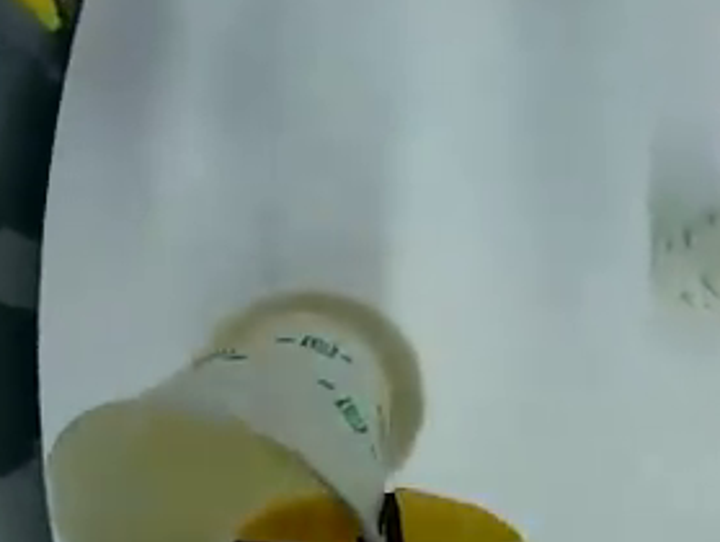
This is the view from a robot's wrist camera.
Quick one: depth of the point at 504,171?
Answer:
28.2 cm
What's the camera's distance to the point at 264,99?
Answer:
27.5 cm
Would the point at 713,290 be farther from the viewpoint than the point at 592,409? Yes or no?
Answer:
No
In the actual world, the point at 264,99 is how far from the point at 525,156?
Answer:
14.5 cm
